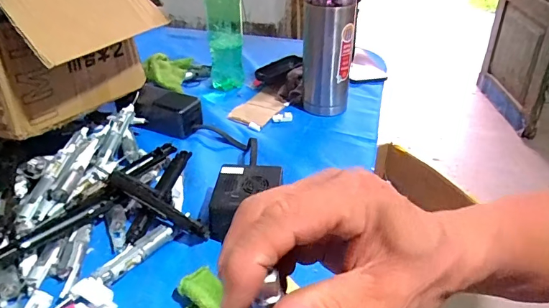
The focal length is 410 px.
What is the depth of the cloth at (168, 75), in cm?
77.3
